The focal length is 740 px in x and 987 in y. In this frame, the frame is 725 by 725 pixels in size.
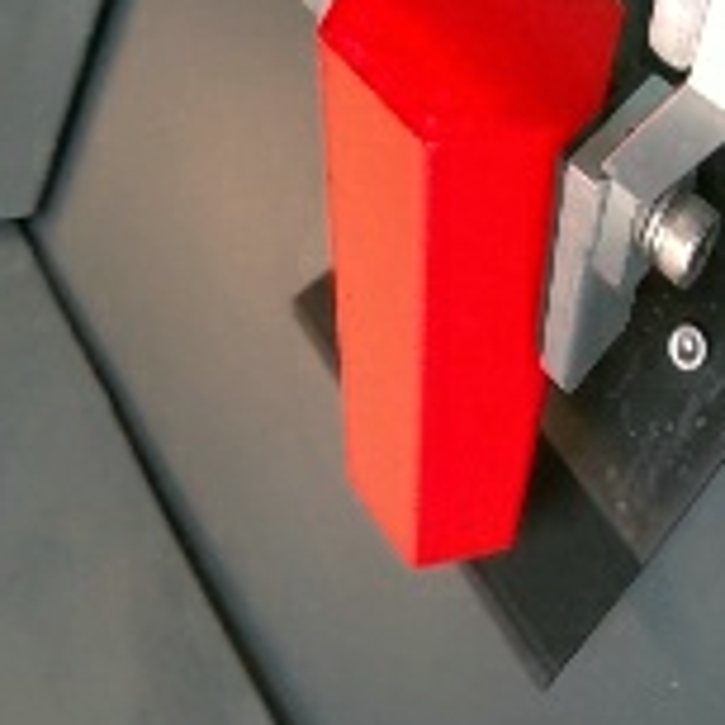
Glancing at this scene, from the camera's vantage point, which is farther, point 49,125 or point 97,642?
point 49,125

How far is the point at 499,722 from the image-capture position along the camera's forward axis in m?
0.25

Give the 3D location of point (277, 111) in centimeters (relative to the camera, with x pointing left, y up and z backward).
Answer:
(3.2, 7.3, -29.2)

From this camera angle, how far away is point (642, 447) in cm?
20.5

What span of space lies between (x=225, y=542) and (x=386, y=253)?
0.22m

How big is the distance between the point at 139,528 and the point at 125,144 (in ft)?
0.43

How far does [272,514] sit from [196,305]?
0.08 m

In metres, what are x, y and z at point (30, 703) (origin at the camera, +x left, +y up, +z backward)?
(0.133, -0.103, -0.310)

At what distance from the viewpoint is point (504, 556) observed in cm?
20.8

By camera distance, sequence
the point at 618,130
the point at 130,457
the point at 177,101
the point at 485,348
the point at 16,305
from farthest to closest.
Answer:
the point at 16,305
the point at 130,457
the point at 177,101
the point at 485,348
the point at 618,130

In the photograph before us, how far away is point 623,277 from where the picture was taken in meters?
0.11

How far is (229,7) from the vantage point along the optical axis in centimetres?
30.4

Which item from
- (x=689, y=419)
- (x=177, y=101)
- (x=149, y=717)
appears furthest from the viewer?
(x=177, y=101)

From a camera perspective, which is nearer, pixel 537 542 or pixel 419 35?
pixel 419 35

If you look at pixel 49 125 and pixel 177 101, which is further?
pixel 49 125

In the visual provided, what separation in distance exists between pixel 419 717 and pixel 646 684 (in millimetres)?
87

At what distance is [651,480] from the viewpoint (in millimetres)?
204

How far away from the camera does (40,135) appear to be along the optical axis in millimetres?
372

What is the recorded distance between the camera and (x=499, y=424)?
0.15 metres

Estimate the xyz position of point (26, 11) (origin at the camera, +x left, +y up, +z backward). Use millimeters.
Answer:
(150, 118, -348)

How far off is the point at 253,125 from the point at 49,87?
123 mm

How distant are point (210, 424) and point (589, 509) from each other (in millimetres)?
174

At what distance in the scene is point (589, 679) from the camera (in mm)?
226
